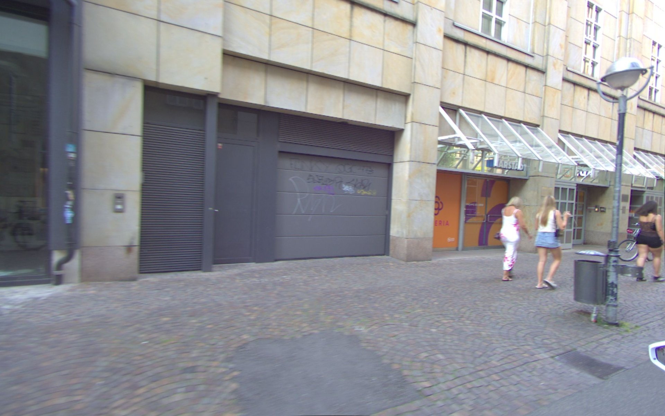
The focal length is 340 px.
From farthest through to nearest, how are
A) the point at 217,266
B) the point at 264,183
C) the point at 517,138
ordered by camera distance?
the point at 517,138 > the point at 264,183 > the point at 217,266

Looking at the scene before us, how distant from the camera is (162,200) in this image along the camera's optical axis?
5954mm

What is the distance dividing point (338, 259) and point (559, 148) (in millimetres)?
7427

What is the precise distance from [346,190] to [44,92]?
5.68m

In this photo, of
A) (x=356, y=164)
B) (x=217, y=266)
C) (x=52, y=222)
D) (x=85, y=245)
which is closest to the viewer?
(x=52, y=222)

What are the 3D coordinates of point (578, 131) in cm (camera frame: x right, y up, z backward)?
(843, 261, -1181)

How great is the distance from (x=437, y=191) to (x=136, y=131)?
7.75 metres

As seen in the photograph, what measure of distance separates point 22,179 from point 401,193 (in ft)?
32.0

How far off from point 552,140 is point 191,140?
10777 mm

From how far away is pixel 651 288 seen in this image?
6644 millimetres

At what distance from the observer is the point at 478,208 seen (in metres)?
11.1

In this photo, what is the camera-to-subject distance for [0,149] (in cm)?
1207

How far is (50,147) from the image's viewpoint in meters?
4.80

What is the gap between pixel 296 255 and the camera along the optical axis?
7.73 m

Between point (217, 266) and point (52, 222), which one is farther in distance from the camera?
point (217, 266)

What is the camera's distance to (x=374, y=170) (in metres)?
8.67

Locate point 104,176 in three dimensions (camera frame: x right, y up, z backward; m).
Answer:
(-3.55, 0.50, -5.25)

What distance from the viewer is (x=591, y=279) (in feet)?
16.1

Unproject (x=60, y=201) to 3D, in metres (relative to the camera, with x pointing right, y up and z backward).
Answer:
(-3.92, 0.12, -4.87)

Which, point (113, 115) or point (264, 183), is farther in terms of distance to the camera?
point (264, 183)

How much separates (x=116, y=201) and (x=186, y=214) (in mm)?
1117

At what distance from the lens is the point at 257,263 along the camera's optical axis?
7024 millimetres

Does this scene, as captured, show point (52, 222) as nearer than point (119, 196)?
Yes
